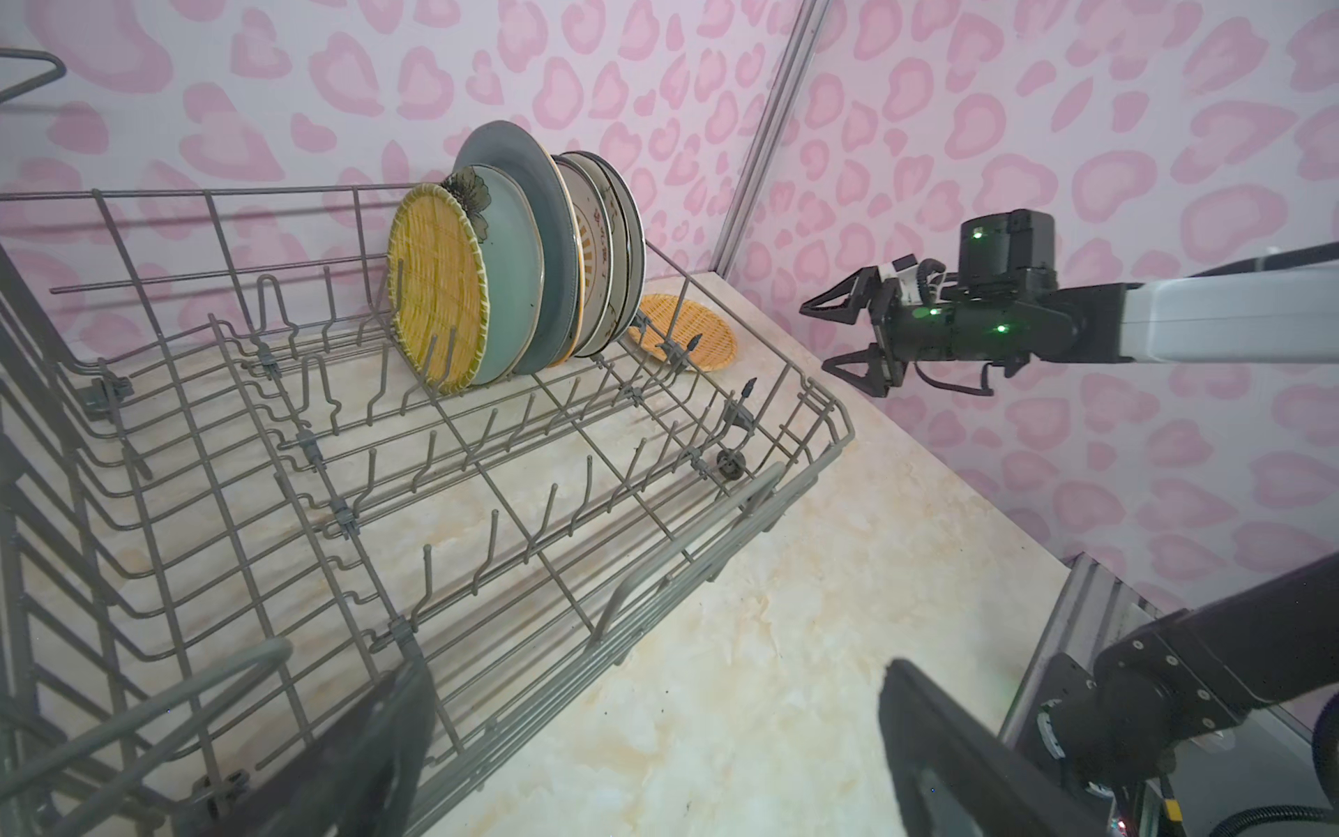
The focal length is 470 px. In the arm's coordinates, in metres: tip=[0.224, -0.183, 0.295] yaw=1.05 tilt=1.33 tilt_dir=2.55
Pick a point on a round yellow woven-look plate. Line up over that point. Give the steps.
Round yellow woven-look plate: at (443, 283)
Spot straight below the gripper: below the image
Offset right in the image ≈ -0.156 m
Offset up in the image ≈ 0.377 m
Image right, in the arm's axes = (cos(yaw), sin(yaw)) = (cos(1.05), sin(1.05)) = (0.498, 0.867)
Image up, in the arm's axes = (-sin(yaw), cos(yaw)) = (-0.867, 0.498)
Move = offset right × image right + offset up × image up = -0.156 × (0.498, 0.867) + 0.377 × (-0.867, 0.498) = (-0.405, 0.052) m
New position = tip + move = (0.224, -0.183) + (-0.405, 0.052) = (-0.181, -0.131) m
Distance to move = √((-0.405)² + 0.052²) = 0.408 m
Lined up to begin with (within 0.02 m)? 0.408 ≥ 0.02, so no
